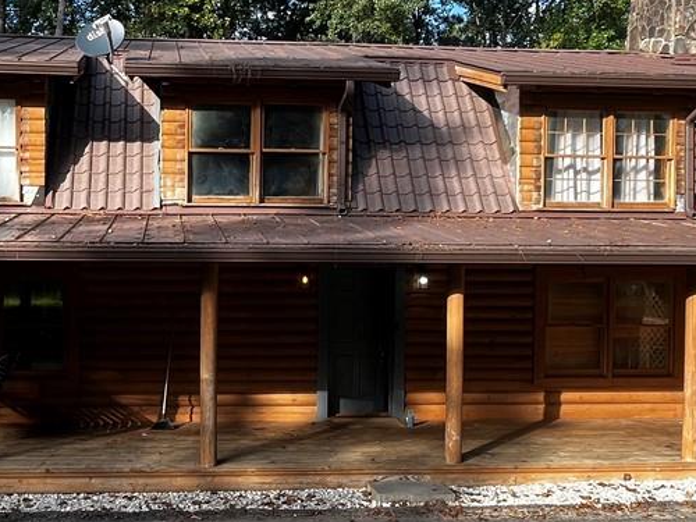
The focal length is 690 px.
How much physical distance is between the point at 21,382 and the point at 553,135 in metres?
7.54

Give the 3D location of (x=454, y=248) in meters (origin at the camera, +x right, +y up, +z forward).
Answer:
(0.95, 0.11, 6.85)

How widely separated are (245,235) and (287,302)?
91.8 inches

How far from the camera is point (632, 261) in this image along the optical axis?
726cm

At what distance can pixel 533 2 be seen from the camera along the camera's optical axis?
2471cm

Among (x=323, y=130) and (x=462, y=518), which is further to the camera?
(x=323, y=130)

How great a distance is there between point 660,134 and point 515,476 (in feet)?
16.9

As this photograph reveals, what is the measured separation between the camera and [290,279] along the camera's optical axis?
8932 mm

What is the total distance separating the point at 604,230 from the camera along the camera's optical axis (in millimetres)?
8325

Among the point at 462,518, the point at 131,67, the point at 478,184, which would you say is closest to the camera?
the point at 462,518

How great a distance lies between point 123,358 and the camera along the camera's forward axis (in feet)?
27.4

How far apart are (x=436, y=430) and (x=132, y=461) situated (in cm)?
387

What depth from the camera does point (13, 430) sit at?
7728 mm

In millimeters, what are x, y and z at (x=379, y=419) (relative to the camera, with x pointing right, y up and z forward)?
(347, -2098, 9196)

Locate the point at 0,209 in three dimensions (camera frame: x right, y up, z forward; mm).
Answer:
(-4131, 620, 7560)

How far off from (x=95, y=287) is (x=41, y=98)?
2.42 meters

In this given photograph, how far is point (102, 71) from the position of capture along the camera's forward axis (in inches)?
361

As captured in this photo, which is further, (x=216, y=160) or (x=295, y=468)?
(x=216, y=160)

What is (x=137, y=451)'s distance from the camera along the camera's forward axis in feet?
23.5

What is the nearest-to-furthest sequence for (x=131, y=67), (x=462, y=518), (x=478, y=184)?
(x=462, y=518) < (x=131, y=67) < (x=478, y=184)

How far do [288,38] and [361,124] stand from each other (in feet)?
47.1

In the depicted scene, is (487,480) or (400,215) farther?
(400,215)

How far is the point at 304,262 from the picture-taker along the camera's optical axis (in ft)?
21.3
